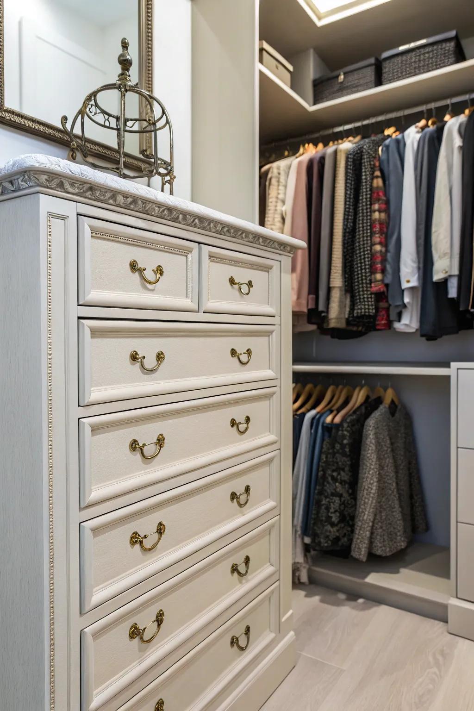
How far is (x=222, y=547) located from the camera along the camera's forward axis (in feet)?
3.92

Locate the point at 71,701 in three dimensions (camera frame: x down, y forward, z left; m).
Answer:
(0.59, 0.84, 0.28)

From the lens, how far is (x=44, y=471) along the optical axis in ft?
2.60

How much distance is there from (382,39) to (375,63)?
25 cm

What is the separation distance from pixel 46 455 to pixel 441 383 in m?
1.90

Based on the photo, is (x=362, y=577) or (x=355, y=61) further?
(x=355, y=61)

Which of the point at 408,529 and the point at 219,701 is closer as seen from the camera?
the point at 219,701

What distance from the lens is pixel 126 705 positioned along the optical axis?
935mm

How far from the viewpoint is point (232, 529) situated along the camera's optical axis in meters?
1.23

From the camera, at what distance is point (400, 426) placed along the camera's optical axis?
216 cm

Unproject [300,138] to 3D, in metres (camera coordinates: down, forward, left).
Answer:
(-1.05, 2.36, -0.30)

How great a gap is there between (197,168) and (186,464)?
1126 mm

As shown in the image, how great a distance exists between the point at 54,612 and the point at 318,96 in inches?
86.9

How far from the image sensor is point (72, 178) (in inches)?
31.7

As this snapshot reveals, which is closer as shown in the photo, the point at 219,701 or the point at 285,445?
the point at 219,701

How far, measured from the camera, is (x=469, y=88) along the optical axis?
6.34 feet

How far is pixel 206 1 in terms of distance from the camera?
1.72 metres

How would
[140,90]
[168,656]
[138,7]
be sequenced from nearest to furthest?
1. [168,656]
2. [140,90]
3. [138,7]

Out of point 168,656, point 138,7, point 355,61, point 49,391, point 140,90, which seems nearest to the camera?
point 49,391

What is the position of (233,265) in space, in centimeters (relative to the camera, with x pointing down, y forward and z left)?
(-23, 124, 1)

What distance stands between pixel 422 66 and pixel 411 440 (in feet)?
5.11

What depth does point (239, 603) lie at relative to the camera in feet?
4.13

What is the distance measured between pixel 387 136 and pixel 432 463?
1452mm
